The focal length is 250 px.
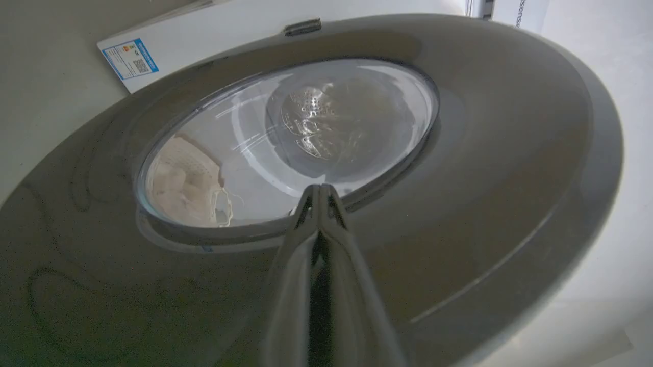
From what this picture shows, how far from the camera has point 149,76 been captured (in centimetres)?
54.9

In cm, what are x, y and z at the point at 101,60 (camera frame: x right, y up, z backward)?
(-48.7, 25.6, -51.9)

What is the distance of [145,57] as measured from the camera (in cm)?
52.7

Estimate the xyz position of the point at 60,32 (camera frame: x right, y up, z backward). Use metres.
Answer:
(-0.508, 0.281, -0.442)

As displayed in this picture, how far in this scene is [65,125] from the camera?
46.0cm

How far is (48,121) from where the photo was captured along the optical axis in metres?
0.432

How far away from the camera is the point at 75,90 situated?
474 mm

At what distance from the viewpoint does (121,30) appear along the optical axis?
55.4 cm

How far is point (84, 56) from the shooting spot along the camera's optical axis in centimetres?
48.7

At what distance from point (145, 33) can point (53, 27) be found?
0.155 metres

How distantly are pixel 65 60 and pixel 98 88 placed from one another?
0.073 meters

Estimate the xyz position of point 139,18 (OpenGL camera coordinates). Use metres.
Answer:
(-0.445, 0.384, -0.574)

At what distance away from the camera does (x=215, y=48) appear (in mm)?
486

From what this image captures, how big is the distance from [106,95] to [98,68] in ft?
0.192

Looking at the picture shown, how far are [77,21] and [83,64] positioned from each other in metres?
0.087

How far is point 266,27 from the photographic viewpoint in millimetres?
446

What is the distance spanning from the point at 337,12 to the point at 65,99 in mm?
542
